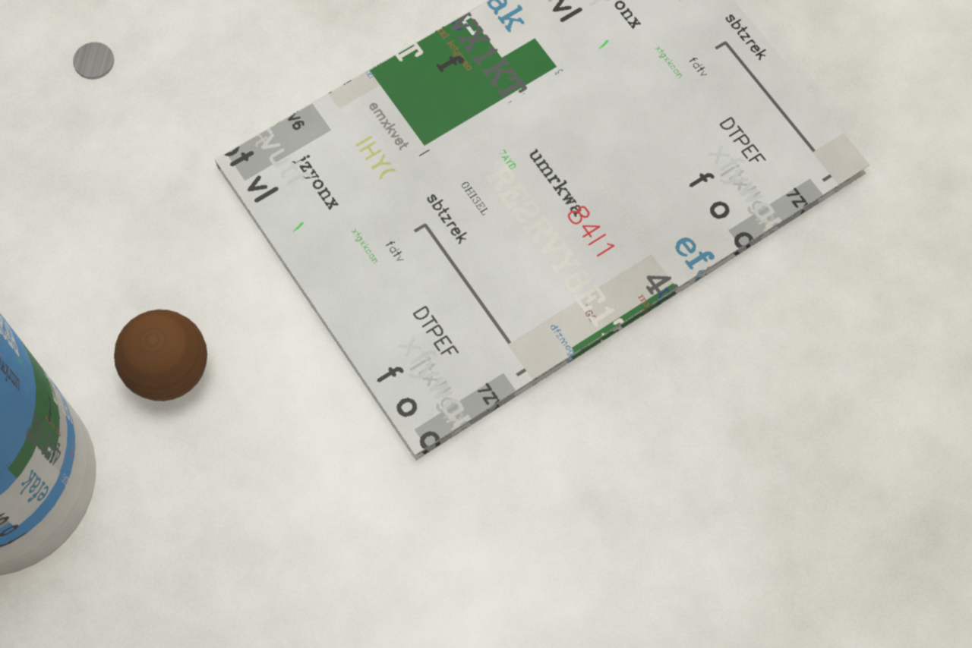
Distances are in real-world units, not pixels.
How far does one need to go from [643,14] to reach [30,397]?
34.7cm

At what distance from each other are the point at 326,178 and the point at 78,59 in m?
0.138

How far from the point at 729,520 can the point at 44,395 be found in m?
0.291

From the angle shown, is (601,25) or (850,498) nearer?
(850,498)

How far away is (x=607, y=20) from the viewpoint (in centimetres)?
80.0

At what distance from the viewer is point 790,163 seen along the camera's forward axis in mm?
774

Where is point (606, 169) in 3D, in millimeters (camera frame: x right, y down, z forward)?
(55, -71, 773)

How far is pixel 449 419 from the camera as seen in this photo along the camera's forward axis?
73.1cm

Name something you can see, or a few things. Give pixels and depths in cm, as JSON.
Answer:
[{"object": "ball", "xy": [160, 355], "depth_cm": 71.1}]

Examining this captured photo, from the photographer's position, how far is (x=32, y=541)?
0.694 meters

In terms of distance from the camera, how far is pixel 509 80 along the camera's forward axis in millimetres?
789

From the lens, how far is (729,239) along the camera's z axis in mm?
761

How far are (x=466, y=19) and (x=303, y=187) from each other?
115mm

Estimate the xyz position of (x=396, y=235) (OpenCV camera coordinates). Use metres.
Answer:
(-0.040, -0.040, 0.762)

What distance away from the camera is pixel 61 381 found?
748 millimetres

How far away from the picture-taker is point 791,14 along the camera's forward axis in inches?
31.98

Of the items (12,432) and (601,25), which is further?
(601,25)

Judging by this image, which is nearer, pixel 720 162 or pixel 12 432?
pixel 12 432
